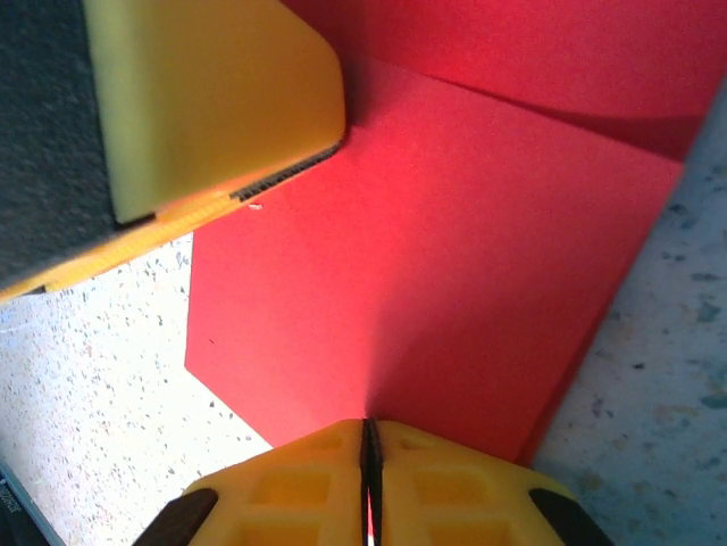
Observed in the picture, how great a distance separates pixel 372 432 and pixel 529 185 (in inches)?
2.00

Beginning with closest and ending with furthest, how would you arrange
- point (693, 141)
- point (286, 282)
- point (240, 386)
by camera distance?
1. point (693, 141)
2. point (286, 282)
3. point (240, 386)

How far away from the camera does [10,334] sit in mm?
259

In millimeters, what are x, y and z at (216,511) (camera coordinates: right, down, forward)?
(-19, 30, 57)

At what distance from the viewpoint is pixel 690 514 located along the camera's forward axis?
0.200 feet

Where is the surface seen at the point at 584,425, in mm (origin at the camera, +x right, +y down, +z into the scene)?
(33, 23, 67)

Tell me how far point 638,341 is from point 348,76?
0.063 meters

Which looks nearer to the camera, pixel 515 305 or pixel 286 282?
pixel 515 305

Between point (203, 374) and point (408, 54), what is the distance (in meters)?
0.103

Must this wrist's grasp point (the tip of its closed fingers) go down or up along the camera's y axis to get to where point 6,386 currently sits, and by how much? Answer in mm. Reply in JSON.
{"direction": "down", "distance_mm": 37}

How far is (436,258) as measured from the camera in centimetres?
7.6

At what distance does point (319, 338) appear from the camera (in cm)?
9.7

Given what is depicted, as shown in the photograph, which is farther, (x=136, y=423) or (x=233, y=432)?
(x=136, y=423)

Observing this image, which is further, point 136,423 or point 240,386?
point 136,423

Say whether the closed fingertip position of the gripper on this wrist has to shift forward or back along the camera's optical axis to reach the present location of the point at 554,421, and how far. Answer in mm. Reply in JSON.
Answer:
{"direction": "back", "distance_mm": 23}

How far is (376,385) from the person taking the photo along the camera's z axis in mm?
90

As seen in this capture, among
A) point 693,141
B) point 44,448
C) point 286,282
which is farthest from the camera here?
point 44,448

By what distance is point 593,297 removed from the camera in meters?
0.062

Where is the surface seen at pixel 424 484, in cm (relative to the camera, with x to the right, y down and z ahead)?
(0.9, 3.2, 6.9)

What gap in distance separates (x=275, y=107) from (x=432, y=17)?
0.029 metres

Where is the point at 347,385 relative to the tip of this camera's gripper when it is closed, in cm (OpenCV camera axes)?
(-0.5, -1.2, 0.2)

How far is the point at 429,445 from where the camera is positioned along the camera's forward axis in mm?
77

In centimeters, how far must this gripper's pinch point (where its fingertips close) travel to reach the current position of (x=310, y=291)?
3.4

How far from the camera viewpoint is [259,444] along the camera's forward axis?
12.2cm

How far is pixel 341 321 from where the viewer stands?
0.092 metres
